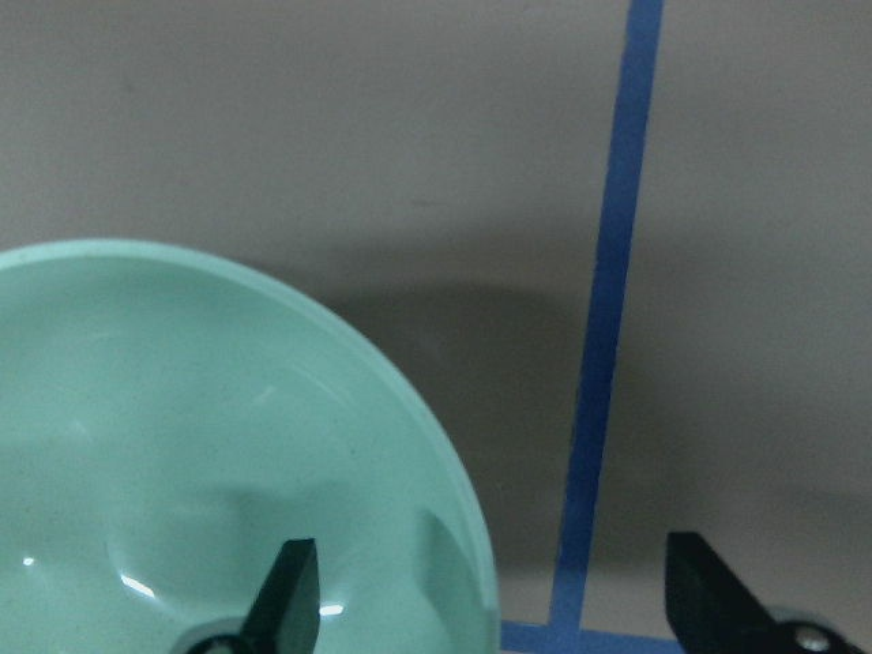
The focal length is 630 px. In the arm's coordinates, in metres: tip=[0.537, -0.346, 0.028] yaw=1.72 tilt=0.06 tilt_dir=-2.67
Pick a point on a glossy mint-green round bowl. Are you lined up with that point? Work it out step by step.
Glossy mint-green round bowl: pixel (198, 418)
Going straight down, the gripper lands at: (488, 556)
Error right in the picture ≈ -0.082 m
Error up in the picture ≈ 0.032 m
Picture right, in the arm's axes = (cos(yaw), sin(yaw)) = (cos(1.72), sin(1.72)) = (-0.149, 0.989)
Picture up, in the arm's axes = (-sin(yaw), cos(yaw)) = (-0.989, -0.149)
Move = error right × picture right + error up × picture up = -0.082 × (-0.149, 0.989) + 0.032 × (-0.989, -0.149) = (-0.019, -0.086) m
New position = tip + move = (0.537, -0.346) + (-0.019, -0.086) = (0.518, -0.432) m
Distance to move = √((-0.019)² + (-0.086)²) = 0.088 m
Lined up (within 0.02 m)? 0.088 ≥ 0.02, so no
